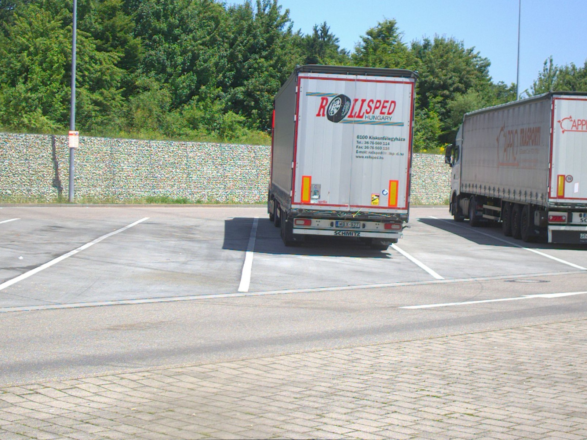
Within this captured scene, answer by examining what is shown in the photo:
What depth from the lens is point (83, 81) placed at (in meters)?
52.4

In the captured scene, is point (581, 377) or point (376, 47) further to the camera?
point (376, 47)

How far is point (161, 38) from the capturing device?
57.0 metres

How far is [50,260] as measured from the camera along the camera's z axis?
2273cm

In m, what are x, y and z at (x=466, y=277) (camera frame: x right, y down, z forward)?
(3.20, 1.05, 23.30)

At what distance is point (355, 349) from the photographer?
10.8 meters

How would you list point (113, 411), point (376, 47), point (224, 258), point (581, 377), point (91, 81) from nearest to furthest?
1. point (113, 411)
2. point (581, 377)
3. point (224, 258)
4. point (91, 81)
5. point (376, 47)

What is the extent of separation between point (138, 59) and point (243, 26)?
21.8 feet

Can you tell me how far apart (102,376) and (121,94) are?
143 ft

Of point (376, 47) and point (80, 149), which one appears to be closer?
point (80, 149)

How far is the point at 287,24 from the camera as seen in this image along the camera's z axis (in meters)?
62.1

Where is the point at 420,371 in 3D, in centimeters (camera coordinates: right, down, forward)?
(99, 117, 976)

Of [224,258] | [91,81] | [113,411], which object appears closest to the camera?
[113,411]

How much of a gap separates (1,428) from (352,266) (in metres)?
17.2

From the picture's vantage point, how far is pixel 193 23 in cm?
5743

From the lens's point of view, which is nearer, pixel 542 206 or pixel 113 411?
pixel 113 411

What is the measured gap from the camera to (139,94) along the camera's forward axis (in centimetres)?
5595

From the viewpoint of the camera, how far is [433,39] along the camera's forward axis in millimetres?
73620

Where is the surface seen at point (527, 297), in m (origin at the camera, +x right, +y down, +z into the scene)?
(3.47, 1.13, 18.65)

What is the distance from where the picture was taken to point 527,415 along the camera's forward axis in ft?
27.1

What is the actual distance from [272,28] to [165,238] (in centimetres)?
3259

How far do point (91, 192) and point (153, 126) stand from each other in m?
5.91

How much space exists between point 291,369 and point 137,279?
10664mm
